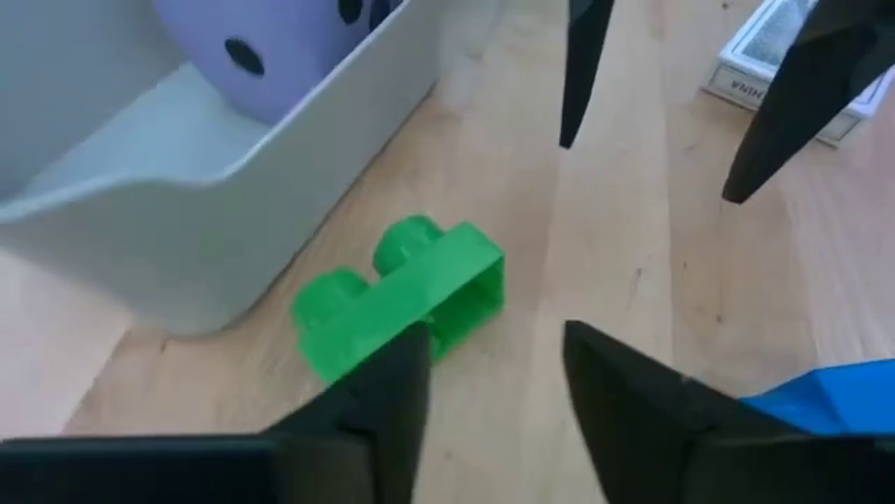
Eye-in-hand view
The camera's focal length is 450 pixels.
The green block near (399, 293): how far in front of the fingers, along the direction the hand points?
2.1 centimeters
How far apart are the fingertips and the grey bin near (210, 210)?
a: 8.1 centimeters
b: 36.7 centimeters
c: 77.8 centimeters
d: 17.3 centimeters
a
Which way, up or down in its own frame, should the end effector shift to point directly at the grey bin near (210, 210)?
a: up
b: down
a
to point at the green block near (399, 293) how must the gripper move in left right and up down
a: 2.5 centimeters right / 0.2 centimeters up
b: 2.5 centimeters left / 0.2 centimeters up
b
